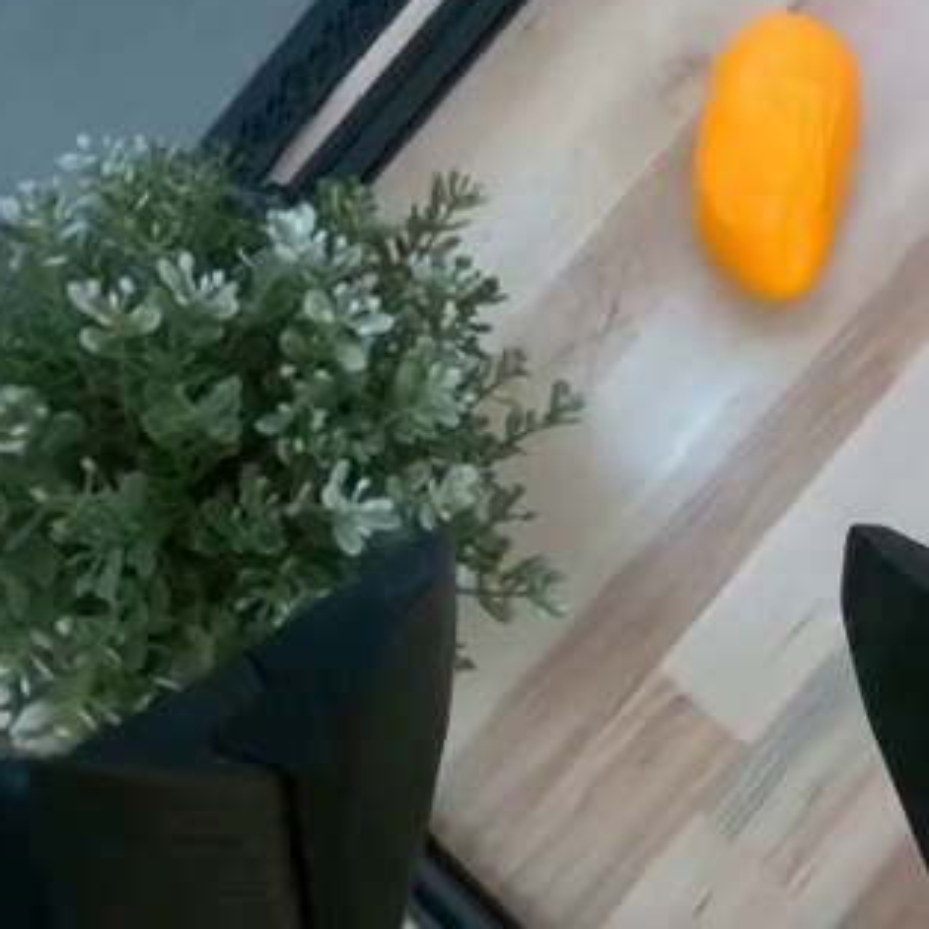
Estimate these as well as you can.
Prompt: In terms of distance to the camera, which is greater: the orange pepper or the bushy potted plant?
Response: the orange pepper

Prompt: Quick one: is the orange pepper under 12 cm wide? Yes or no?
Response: yes

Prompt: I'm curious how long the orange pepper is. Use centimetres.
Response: 10.7 cm

